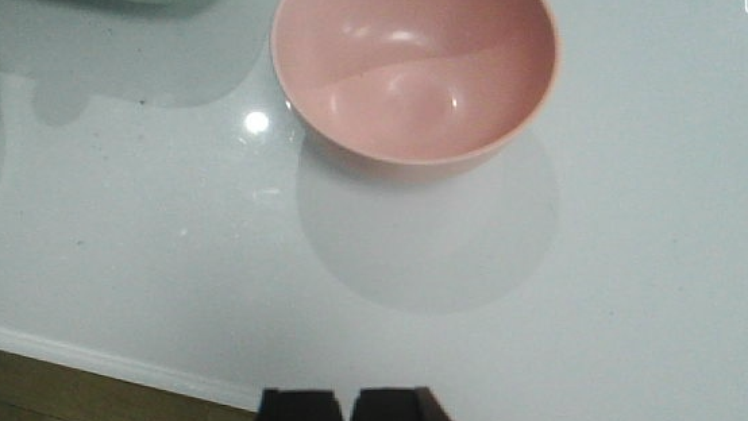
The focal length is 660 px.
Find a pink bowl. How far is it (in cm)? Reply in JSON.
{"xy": [415, 58], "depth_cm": 36.2}
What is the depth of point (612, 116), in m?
0.369
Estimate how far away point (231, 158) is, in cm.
35.5
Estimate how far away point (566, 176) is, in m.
0.353
